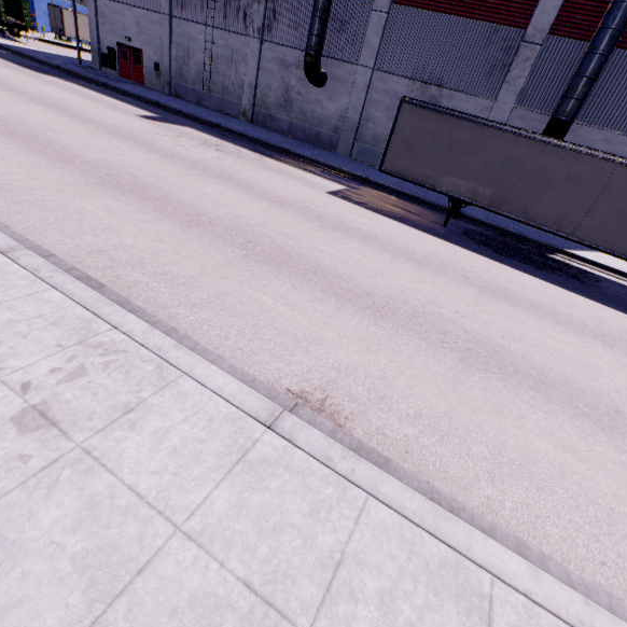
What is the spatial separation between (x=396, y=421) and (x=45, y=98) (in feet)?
70.2

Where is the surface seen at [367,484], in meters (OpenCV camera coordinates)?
(0.57, 1.75, 3.56)

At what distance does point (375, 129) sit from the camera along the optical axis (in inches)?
822

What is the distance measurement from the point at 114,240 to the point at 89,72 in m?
28.7

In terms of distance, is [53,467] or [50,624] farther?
[53,467]

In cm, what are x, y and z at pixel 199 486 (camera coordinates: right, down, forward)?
(-103, 157, 320)

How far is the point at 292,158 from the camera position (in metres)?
18.6

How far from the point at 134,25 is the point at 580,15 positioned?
2930 centimetres

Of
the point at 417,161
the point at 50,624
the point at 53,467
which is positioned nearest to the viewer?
the point at 50,624

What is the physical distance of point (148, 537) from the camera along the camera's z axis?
9.18ft

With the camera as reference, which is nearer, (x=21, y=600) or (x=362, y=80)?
(x=21, y=600)

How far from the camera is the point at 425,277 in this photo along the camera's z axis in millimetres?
9208

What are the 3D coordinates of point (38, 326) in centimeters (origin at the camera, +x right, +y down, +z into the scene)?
(-337, 16, 434)

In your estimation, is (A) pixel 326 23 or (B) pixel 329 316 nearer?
(B) pixel 329 316

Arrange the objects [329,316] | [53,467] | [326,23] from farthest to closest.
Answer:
[326,23], [329,316], [53,467]

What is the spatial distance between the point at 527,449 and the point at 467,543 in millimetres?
2247

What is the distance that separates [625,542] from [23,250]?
9126 mm

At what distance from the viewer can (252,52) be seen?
22460 millimetres

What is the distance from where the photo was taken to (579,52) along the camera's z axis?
15338 millimetres

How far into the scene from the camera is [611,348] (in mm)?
8239

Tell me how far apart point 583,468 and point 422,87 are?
67.3ft

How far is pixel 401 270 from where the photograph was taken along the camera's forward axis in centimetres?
919

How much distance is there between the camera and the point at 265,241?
8.69 meters
